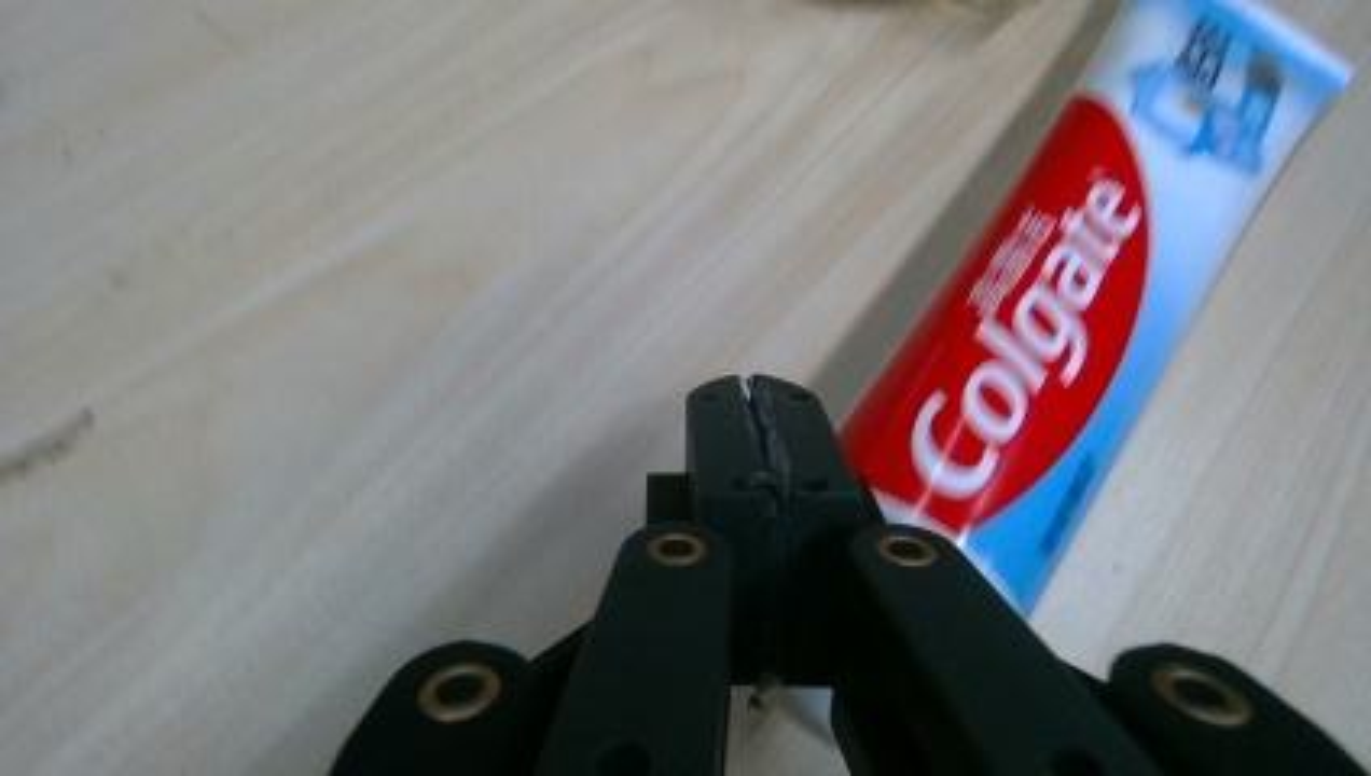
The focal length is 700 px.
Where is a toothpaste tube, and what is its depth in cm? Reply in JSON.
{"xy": [987, 428], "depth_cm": 11.6}
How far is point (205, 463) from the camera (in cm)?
12.4
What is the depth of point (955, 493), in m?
0.11
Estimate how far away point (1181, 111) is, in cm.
13.9
